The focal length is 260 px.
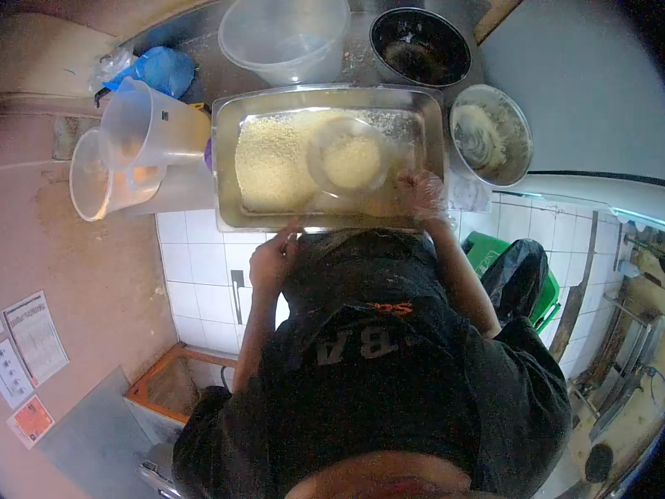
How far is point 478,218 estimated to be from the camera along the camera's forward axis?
145.5 cm

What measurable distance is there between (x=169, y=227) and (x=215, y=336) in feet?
3.030

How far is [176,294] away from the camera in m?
1.752

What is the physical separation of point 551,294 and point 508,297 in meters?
0.335

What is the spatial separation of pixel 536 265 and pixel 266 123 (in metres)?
1.132

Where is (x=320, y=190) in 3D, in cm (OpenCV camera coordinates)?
(-2.7, -14.0, 59.1)

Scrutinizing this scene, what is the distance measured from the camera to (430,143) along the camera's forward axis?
1.843 ft

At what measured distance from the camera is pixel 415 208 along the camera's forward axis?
18.74 inches

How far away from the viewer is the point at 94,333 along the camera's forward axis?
946 mm

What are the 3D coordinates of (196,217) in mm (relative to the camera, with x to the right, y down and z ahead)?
(-920, -225, 1551)

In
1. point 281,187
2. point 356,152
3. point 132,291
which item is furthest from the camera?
point 132,291

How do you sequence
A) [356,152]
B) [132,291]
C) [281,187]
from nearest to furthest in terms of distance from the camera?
[356,152], [281,187], [132,291]

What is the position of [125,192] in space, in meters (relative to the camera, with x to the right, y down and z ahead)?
(-0.632, -0.184, 0.578)

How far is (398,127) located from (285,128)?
11.03 inches

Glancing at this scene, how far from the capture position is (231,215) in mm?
578

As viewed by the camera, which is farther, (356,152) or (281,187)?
(281,187)

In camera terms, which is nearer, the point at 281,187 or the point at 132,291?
the point at 281,187

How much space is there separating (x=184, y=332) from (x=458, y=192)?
2.200 meters

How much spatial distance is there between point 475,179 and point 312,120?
444mm

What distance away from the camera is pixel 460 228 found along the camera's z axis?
1.480 m

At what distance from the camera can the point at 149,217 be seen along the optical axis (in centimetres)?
153.7

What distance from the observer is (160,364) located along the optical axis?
154.5 cm
